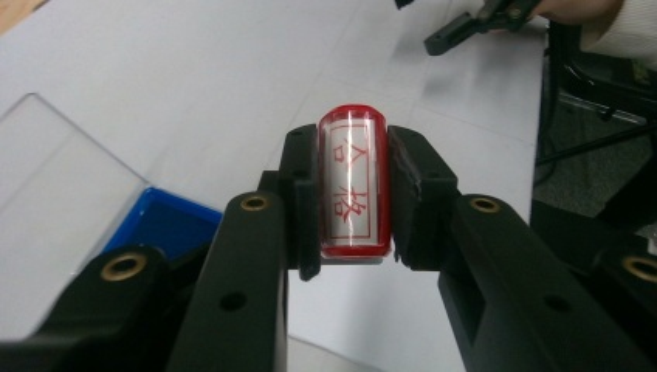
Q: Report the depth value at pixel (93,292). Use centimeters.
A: Approx. 5.5 centimeters
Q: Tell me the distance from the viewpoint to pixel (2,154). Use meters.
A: Approx. 0.188 meters
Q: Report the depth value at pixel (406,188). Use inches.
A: Approx. 3.6 inches
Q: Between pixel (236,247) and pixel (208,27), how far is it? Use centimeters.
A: Approx. 34.0 centimeters
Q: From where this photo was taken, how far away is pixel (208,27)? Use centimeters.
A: Approx. 33.9 centimeters
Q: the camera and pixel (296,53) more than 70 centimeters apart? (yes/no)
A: No
